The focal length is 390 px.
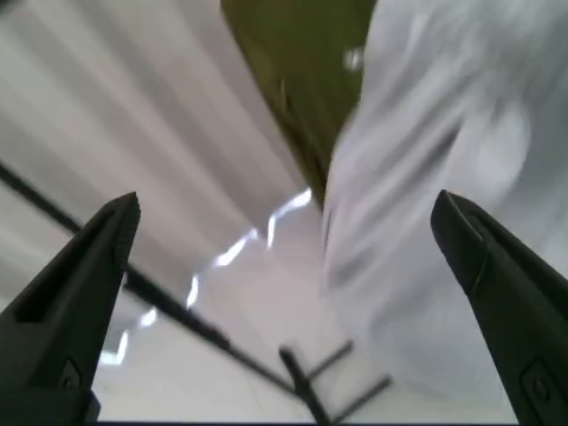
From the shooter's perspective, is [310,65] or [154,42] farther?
[154,42]

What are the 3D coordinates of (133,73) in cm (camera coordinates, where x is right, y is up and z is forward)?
(-44.0, 40.7, 108.9)

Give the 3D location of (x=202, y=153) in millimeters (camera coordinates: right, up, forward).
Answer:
(-284, 209, 1330)

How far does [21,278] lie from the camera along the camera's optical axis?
50.29 inches

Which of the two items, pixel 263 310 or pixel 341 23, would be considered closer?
pixel 341 23

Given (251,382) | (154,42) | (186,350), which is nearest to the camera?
(154,42)

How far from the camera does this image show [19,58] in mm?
948

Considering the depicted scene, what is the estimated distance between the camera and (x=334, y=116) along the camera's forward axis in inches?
27.80

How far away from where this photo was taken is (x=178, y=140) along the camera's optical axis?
4.140ft

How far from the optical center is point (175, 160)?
51.32 inches

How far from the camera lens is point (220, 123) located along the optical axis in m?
1.31

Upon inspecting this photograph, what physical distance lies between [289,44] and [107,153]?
80.3cm

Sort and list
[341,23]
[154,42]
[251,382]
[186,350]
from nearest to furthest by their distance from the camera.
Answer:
[341,23] → [154,42] → [251,382] → [186,350]

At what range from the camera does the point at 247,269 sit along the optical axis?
1.57 metres

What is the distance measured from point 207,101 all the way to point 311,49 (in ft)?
2.27

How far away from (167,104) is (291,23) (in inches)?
27.59

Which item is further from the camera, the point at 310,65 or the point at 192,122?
the point at 192,122

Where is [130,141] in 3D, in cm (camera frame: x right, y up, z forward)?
(-49.1, 23.0, 119.8)

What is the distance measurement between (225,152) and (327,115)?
28.58 inches

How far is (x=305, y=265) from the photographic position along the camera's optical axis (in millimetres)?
1445

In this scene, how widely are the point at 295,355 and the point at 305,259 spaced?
36.5 centimetres

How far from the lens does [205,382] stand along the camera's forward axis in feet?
4.35

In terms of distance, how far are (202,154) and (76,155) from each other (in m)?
0.41
